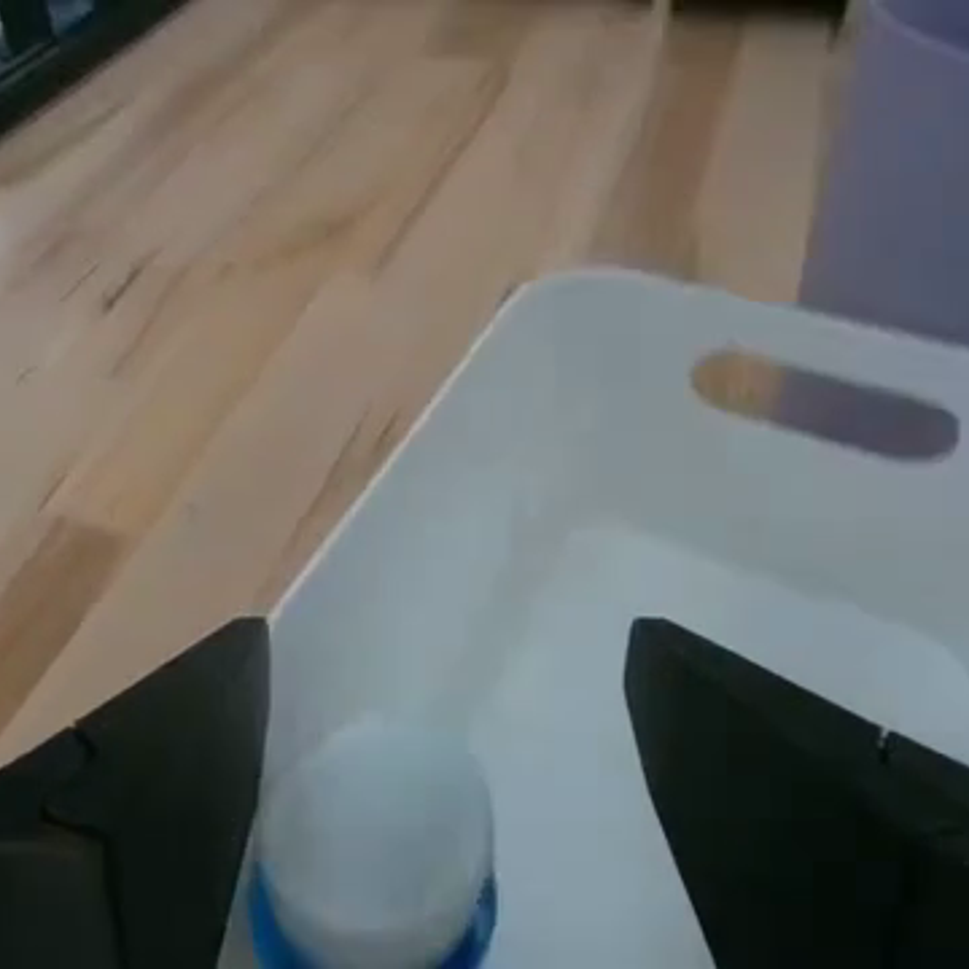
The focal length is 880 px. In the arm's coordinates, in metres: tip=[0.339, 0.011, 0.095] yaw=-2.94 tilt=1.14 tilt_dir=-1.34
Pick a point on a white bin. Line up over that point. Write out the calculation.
White bin: pixel (921, 577)
Spot straight below the gripper: (473, 935)
Error right in the picture ≈ 0.117 m
Error up in the picture ≈ 0.073 m
Picture right, in the arm's axes = (cos(yaw), sin(yaw)) = (cos(-2.94), sin(-2.94)) = (-0.980, -0.200)
Picture up, in the arm's axes = (-sin(yaw), cos(yaw)) = (0.200, -0.980)
Move = error right * picture right + error up * picture up = 0.117 * (-0.980, -0.200) + 0.073 * (0.200, -0.980) = (-0.100, -0.095) m
New position = tip + move = (0.339, 0.011) + (-0.100, -0.095) = (0.239, -0.084) m
Distance to move = sqrt((-0.100)^2 + (-0.095)^2) = 0.138 m
Already lined up (within 0.02 m)? 0.138 >= 0.02, so no
